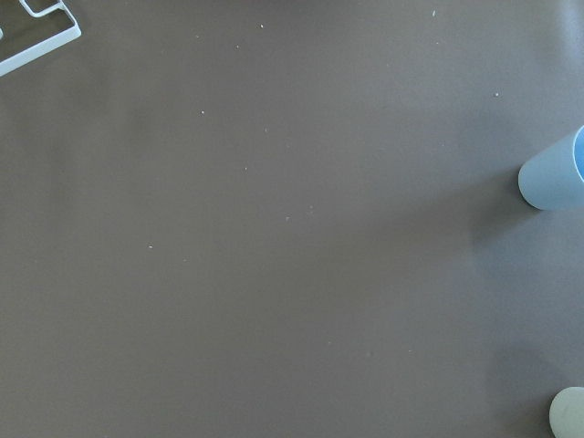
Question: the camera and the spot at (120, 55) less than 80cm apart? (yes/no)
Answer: yes

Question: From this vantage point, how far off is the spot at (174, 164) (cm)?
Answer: 38cm

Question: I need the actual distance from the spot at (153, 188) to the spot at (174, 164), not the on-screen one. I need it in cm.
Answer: 3cm

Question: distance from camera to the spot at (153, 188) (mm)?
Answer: 371mm

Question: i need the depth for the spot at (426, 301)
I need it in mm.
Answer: 405mm

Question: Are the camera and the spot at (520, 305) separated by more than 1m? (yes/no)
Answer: no

